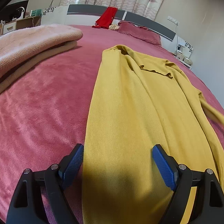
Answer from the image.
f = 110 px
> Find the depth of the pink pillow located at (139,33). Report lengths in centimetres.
About 119.2 centimetres from the camera.
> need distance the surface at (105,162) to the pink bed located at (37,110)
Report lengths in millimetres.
Close to 127 millimetres.
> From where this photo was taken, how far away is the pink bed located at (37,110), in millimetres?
The pink bed located at (37,110) sits about 137 millimetres away.
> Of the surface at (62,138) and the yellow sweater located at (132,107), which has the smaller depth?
I'd say the surface at (62,138).
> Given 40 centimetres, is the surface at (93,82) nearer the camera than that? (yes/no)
yes
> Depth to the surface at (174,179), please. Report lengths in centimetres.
5.9 centimetres or so.
